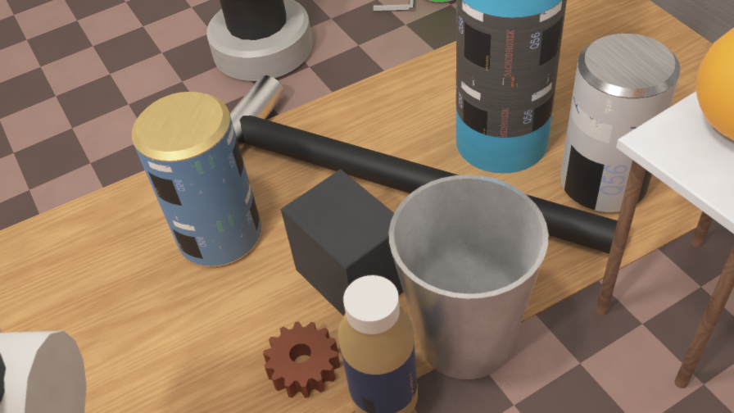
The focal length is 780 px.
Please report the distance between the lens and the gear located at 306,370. About 509mm
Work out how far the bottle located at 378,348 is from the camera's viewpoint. About 433mm
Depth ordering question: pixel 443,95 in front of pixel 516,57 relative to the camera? No
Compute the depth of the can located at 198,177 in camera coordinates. About 515mm
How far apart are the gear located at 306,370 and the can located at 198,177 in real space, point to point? About 145mm
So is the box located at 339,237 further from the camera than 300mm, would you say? Yes
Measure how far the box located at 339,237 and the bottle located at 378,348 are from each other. About 98mm
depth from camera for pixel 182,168 About 506mm
